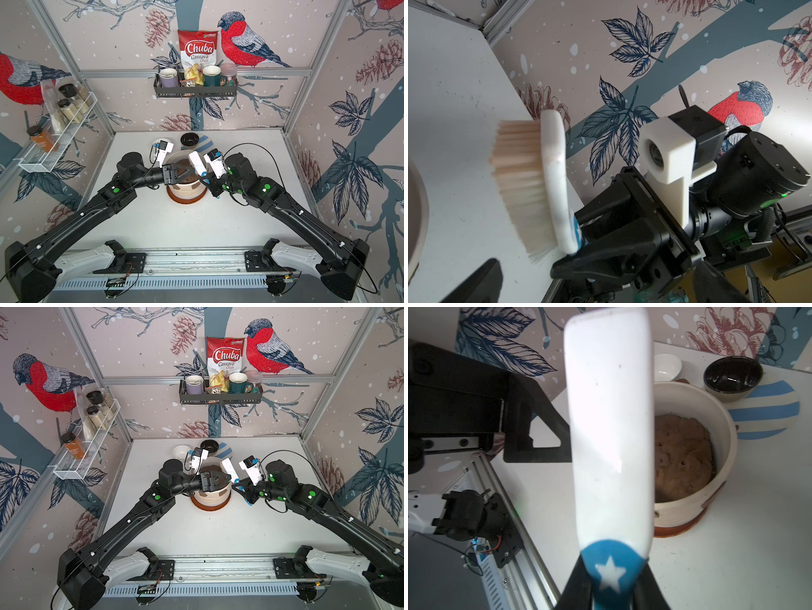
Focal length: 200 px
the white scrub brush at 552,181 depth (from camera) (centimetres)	8.0
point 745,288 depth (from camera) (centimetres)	61.9
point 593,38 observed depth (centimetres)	65.9
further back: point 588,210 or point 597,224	point 597,224
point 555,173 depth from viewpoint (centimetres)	7.8
